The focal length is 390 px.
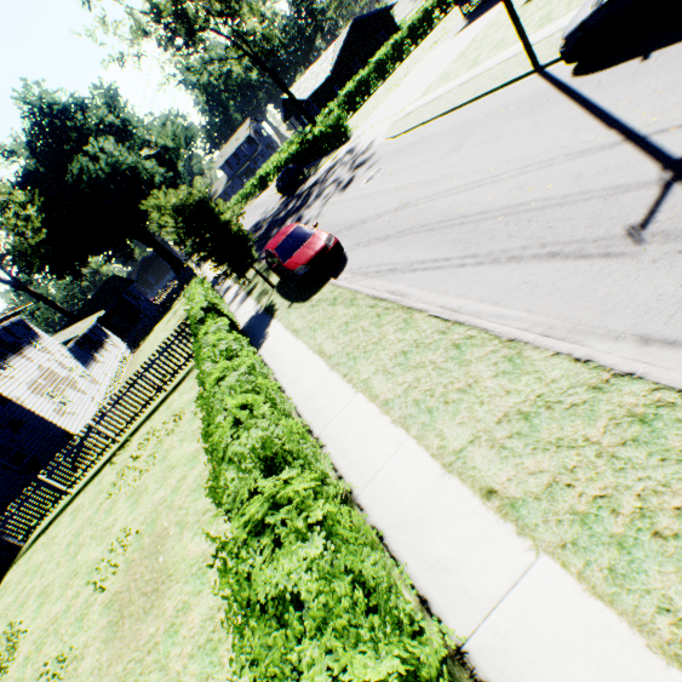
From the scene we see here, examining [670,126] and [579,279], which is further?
[670,126]

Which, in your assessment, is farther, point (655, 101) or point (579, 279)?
point (655, 101)

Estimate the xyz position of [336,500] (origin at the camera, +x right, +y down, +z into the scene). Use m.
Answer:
(-0.07, 2.07, 4.96)

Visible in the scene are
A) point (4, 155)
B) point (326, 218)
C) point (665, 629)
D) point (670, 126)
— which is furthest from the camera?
point (4, 155)

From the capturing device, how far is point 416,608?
3.83 meters

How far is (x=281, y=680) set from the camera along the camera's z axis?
8.64 feet

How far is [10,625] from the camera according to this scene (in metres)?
11.5

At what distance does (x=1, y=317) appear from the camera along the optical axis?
22.1 m

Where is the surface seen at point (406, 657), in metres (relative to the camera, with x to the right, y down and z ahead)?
(0.47, 2.28, 2.75)

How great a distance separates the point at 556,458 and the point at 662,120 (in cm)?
621

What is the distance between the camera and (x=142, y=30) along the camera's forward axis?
3239 cm

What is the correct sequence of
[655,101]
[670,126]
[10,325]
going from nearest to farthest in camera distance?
[670,126] → [655,101] → [10,325]

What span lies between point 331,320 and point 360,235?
15.2 feet

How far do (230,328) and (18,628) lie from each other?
1071 centimetres

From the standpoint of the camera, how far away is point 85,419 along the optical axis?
72.0 feet

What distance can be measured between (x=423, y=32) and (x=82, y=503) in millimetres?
54350

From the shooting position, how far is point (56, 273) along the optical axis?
51.7 m

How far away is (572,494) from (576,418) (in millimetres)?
823

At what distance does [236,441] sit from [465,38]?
30.0 metres

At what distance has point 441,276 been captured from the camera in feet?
26.1

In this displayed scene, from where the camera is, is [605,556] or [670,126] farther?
[670,126]

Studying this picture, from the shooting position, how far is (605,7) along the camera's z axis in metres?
8.74

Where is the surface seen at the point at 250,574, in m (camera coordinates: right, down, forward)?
(-0.85, 2.19, 3.56)
